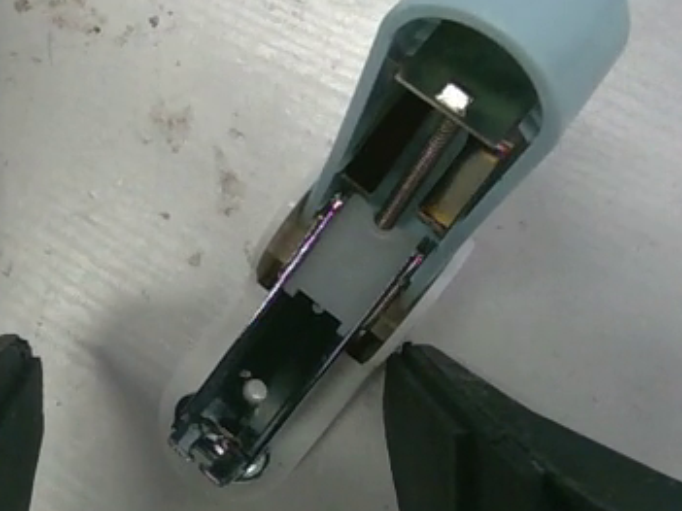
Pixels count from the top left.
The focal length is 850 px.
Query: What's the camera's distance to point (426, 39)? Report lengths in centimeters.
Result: Close to 9.1 cm.
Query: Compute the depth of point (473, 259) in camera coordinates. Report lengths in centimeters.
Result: Approximately 15.3 cm.
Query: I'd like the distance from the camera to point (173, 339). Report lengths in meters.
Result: 0.160 m or so.
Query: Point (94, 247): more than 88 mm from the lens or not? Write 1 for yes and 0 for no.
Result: 1
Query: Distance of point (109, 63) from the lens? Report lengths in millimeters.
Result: 159 mm from the camera.
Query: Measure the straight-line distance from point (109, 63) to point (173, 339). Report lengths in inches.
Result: Looks like 2.2 in.
